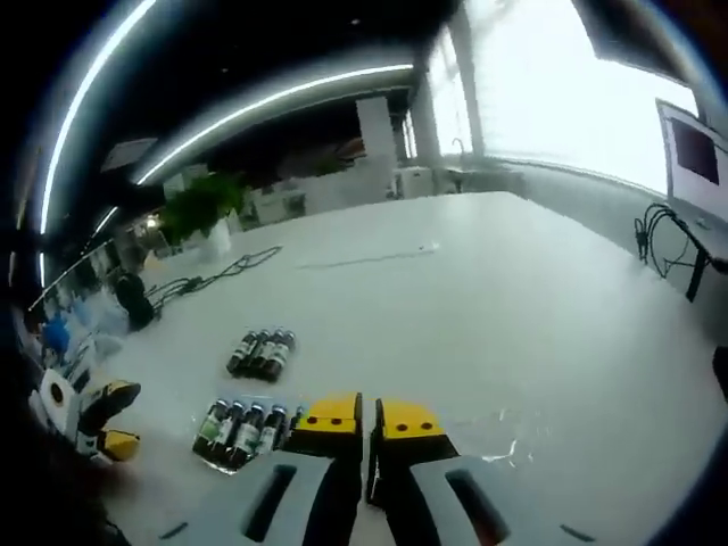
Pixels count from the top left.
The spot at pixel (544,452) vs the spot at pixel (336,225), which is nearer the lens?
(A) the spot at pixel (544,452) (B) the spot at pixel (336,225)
(A) the spot at pixel (544,452)
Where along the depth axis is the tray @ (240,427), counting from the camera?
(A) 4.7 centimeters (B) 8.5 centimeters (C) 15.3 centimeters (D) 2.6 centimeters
(C) 15.3 centimeters
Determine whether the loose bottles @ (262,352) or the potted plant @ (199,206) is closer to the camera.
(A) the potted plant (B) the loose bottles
(B) the loose bottles
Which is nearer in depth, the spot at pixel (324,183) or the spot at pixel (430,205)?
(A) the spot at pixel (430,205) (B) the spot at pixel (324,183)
(A) the spot at pixel (430,205)
